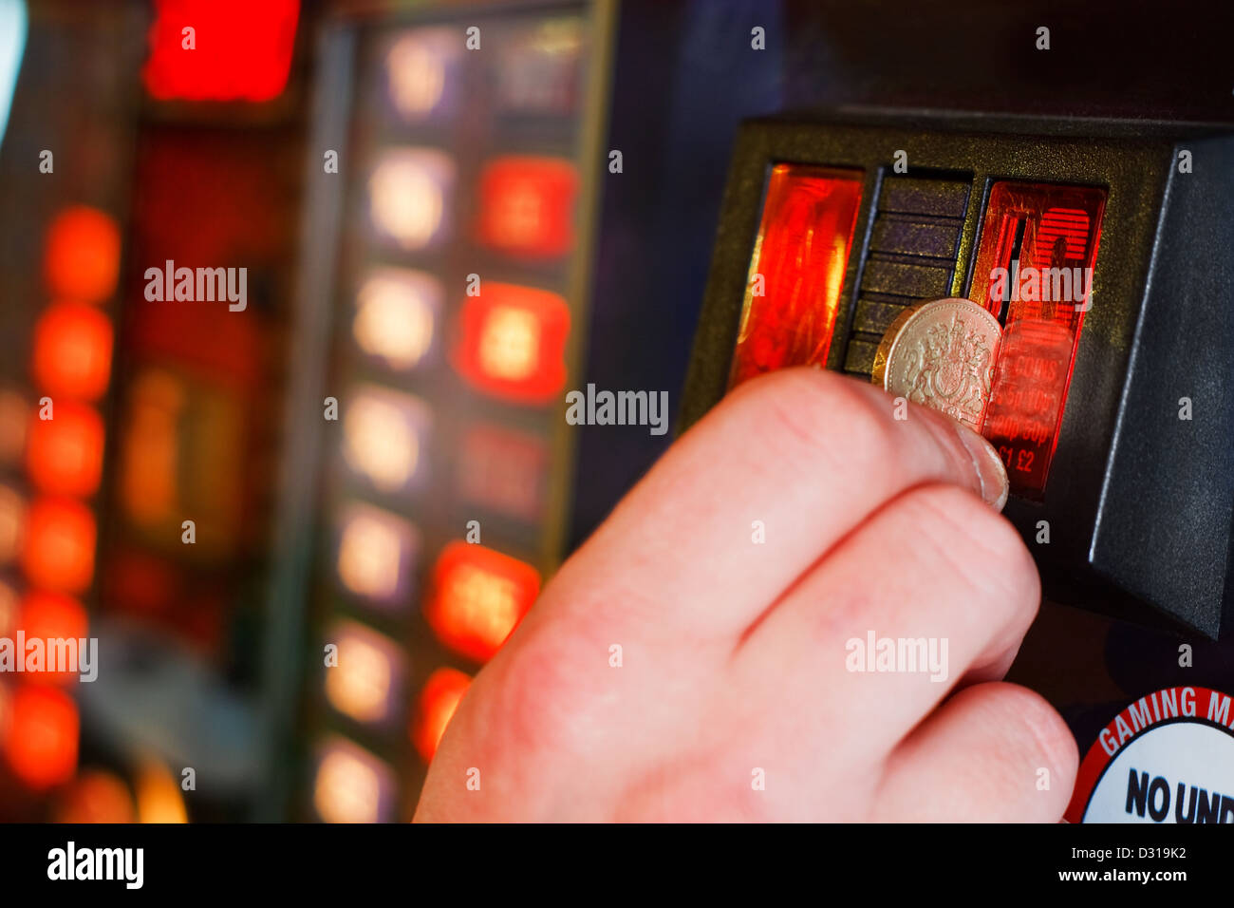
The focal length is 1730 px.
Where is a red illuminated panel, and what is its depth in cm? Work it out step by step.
Pixel: (1035, 315)
Opposite edges: (1022, 496), (1044, 184)
Size in pixels = √((1044 − 1022)² + (496 − 184)²) = 313 px
Real size ≈ 5.7 cm
Depth = focal length × real size ÷ size in pixels = 1730 × 5.7 ÷ 313 = 31.5 cm
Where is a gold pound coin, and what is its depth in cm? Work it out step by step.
Pixel: (942, 357)
Opposite edges: (883, 339), (991, 373)
Size in pixels = √((991 − 883)² + (373 − 339)²) = 113 px
Real size ≈ 2.1 cm
Depth = focal length × real size ÷ size in pixels = 1730 × 2.1 ÷ 113 = 32.2 cm
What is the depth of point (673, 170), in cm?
46.6
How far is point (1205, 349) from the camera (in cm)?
30.8
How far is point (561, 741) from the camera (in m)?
0.267
